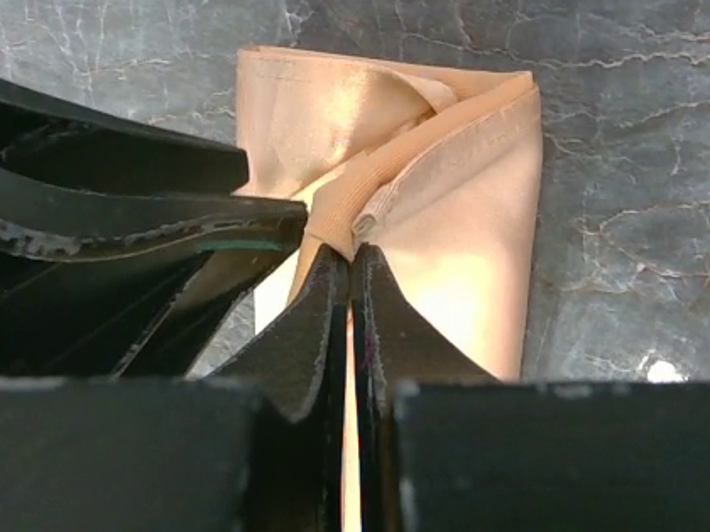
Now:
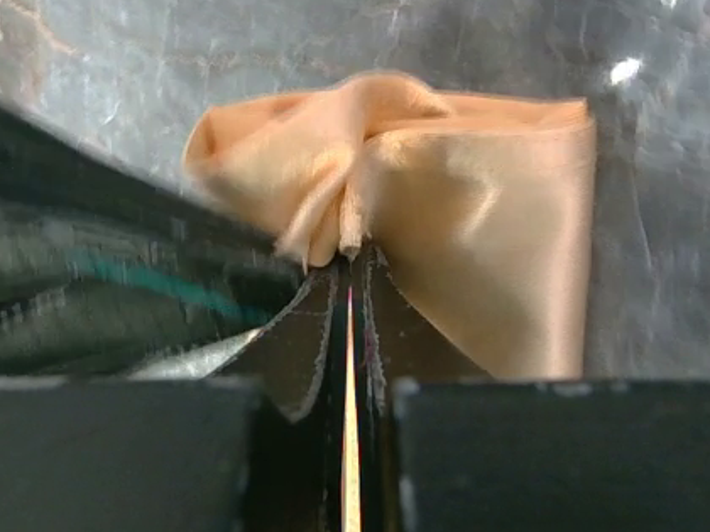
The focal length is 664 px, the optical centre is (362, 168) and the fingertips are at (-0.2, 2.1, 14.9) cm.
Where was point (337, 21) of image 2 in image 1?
[235, 76]
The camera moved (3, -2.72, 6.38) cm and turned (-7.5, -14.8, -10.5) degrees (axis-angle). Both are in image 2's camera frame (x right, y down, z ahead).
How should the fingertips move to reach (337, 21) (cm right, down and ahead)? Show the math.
Same point in image 1: (235, 76)
Lens distortion: small
With the camera's turn undone = (235, 76) rotated by (7.5, 14.8, 10.5) degrees = (434, -19)
Shift in x = 434 − 337 = 97 px
Pixels from centre = 434 − 362 = 72 px
Depth = (focal length × move right − pixels from centre × move ahead) ÷ shift = (664 × 3 − 72 × 6.38) ÷ 97 = (1992 − 459.36) ÷ 97 = 1532.64 ÷ 97 = 15.8 cm
Right of the camera = (x − centre x) × depth ÷ focal length = (337 − 362) × 15.8 ÷ 664 = -0.6 cm
Down from the camera = (y − centre y) × depth ÷ focal length = (21 − 168) × 15.8 ÷ 664 = -3.5 cm
Offset = (right, down, depth) − fingertips = (-0.6, -3.5, 15.8) − (-0.2, 2.1, 14.9) = (-0.4, -5.6, 0.9) cm
Is that point where the fingertips would close? no
